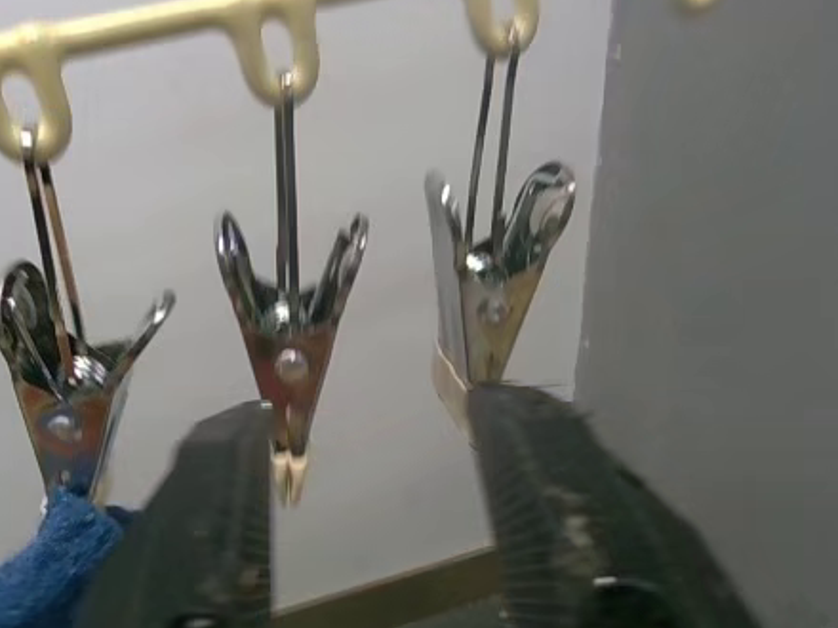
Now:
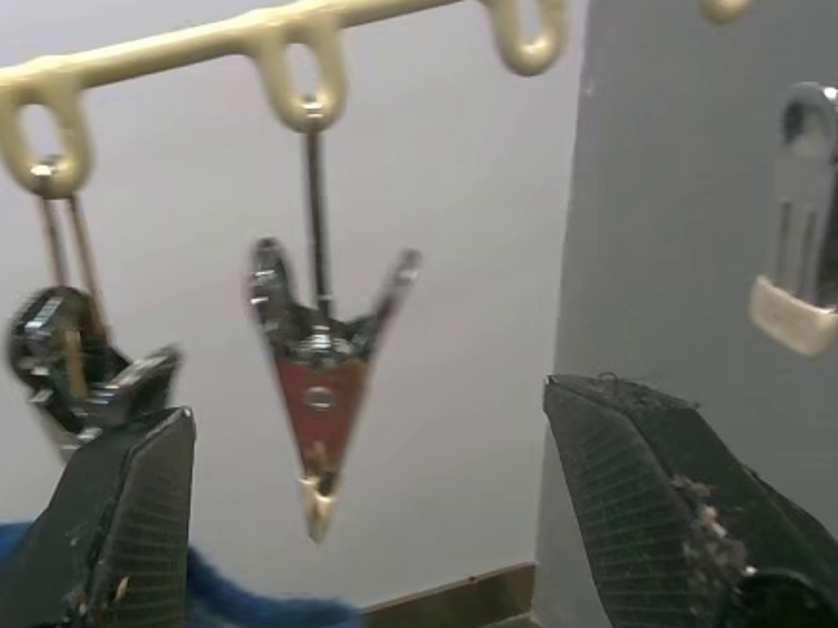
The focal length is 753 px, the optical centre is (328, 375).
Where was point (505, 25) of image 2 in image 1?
moved
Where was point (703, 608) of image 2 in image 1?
on the gripper
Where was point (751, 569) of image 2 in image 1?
on the gripper
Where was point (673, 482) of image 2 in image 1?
on the gripper
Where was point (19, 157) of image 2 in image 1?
moved
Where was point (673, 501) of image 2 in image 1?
on the gripper
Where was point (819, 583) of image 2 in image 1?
on the gripper
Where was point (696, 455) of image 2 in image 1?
on the gripper
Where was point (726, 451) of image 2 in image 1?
on the gripper
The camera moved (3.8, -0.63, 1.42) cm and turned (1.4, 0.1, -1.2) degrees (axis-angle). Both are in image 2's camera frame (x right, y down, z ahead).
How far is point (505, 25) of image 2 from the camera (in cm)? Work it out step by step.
Match in image 1: it moved, so can't triangulate
Estimated depth: about 14.2 cm
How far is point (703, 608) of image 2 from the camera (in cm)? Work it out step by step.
Match in image 1: it moves with the camera, so can't triangulate
Estimated depth: about 6.8 cm
